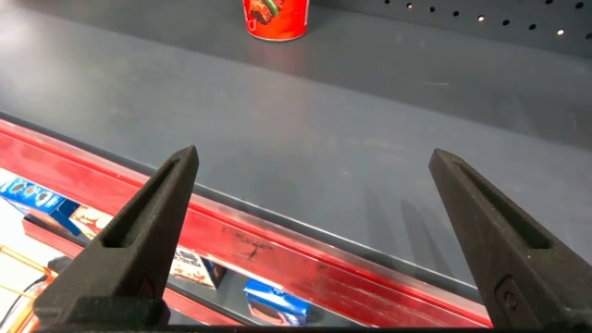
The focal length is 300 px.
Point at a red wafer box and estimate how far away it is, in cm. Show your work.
Pixel: (276, 18)
Edge pixels: (246, 20), (306, 20)
Apparent size = 306 - 246 = 60 px
True size ≈ 6.7 cm
Distance = focal length * true size / apparent size = 300 * 6.7 / 60 = 33.5 cm
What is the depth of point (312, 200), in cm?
20.1
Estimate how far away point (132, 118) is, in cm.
24.8
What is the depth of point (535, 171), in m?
0.22
